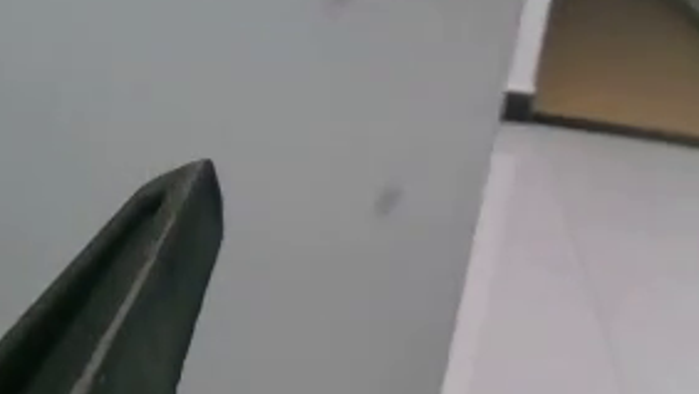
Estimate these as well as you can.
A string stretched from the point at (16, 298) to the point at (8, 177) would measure 69 millimetres.
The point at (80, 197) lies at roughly 406 millimetres from the camera.
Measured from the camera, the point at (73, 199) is 408 millimetres away.
